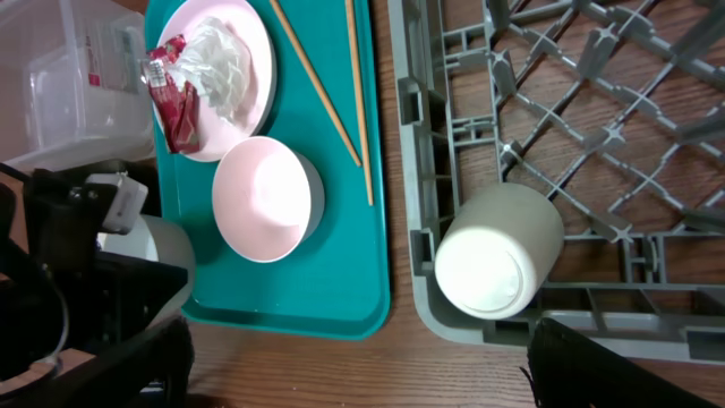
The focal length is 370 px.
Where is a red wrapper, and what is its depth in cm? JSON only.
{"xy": [177, 103], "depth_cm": 42.2}
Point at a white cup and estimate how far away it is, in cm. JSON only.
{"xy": [502, 244], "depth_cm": 19.6}
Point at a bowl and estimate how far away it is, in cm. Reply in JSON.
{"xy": [267, 193], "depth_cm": 39.3}
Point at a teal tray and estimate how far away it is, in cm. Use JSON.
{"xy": [315, 294], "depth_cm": 38.5}
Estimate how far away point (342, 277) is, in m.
0.37
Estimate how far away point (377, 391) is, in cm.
36.3
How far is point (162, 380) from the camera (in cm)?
8.3
